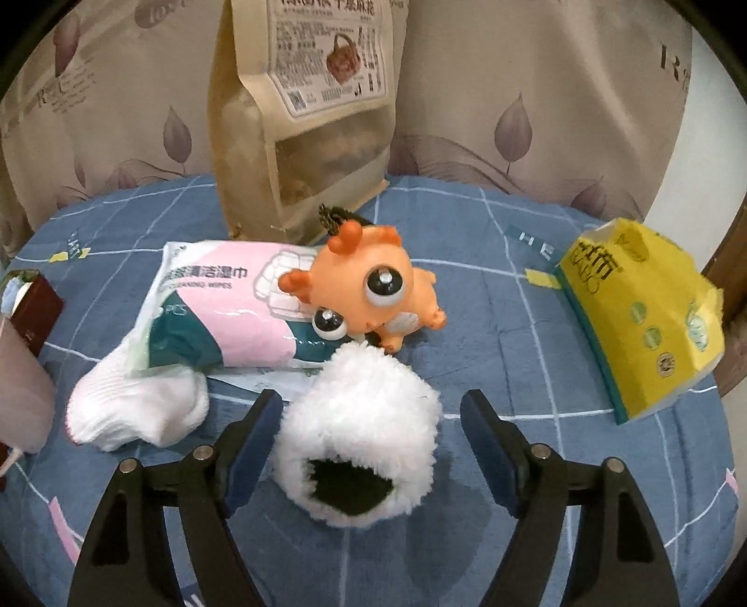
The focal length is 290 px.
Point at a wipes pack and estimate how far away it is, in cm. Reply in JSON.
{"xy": [220, 313], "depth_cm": 12.2}
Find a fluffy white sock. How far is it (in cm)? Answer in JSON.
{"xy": [360, 439], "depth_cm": 9.0}
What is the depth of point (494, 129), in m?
0.267
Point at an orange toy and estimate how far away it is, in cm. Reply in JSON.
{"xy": [369, 290], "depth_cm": 11.1}
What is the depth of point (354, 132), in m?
0.201
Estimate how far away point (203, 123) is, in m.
0.263
